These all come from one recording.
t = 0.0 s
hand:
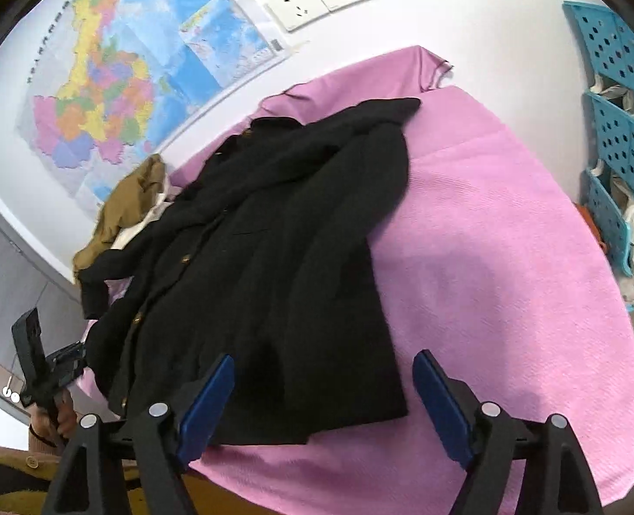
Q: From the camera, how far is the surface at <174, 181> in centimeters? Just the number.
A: 64.4
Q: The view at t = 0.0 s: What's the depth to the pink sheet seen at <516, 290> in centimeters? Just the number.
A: 10.5
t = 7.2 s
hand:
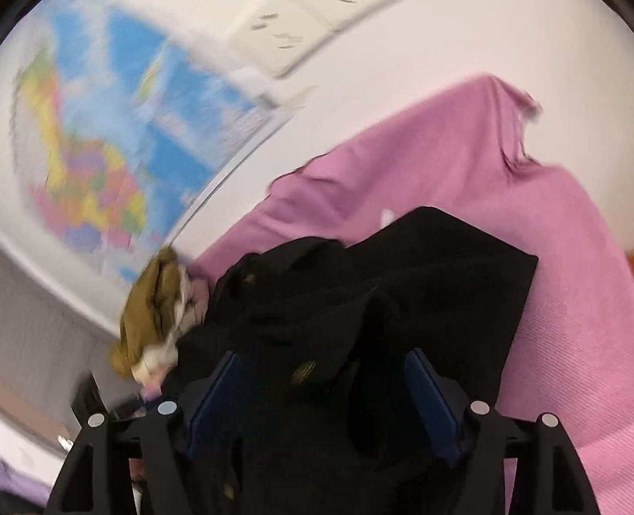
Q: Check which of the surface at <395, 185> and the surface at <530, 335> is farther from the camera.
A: surface at <395, 185>
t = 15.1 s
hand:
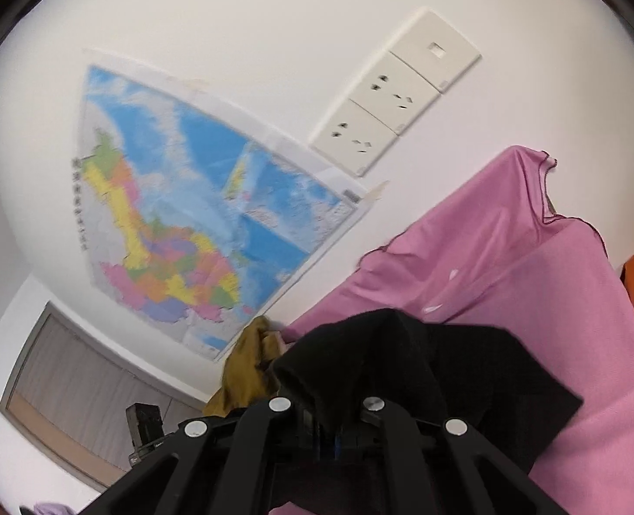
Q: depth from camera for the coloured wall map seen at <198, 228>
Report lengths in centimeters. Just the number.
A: 52.4
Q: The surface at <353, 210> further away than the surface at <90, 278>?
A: Nope.
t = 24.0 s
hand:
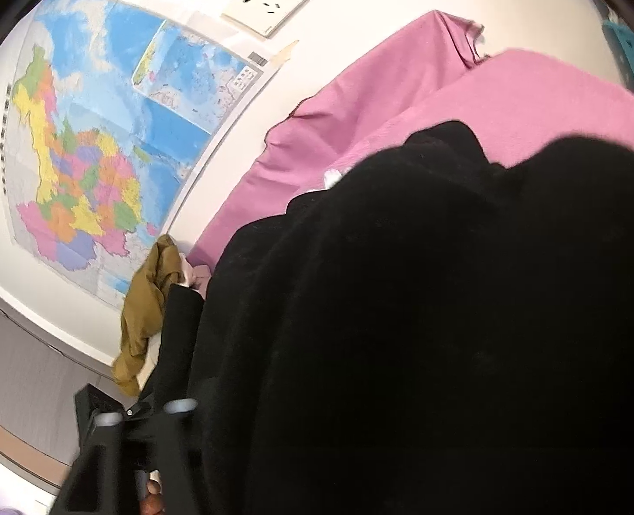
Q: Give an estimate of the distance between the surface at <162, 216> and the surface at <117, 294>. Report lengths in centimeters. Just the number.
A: 45.2
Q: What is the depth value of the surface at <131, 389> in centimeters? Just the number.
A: 52.8
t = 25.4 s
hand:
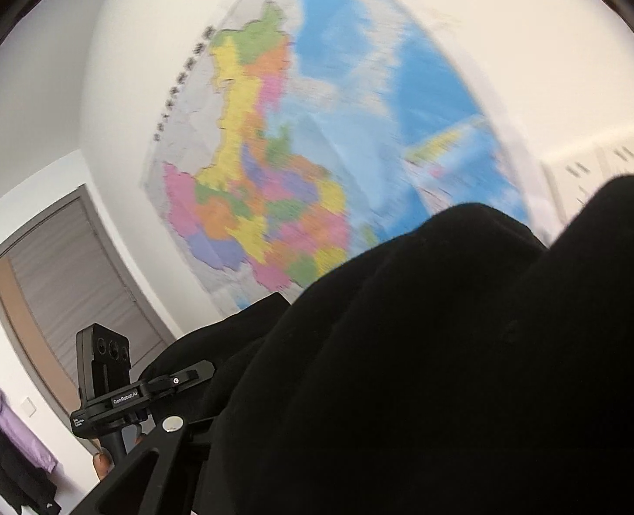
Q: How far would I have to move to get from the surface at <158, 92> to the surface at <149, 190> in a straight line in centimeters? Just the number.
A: 38.4
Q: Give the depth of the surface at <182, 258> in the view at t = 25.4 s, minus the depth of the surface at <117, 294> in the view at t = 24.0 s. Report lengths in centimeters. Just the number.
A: 20.0
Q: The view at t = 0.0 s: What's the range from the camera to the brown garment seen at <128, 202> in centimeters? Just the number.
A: 46.6
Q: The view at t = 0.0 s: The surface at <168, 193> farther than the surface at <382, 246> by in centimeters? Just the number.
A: 39.4
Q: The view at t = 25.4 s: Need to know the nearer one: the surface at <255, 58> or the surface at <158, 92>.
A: surface at <255, 58>
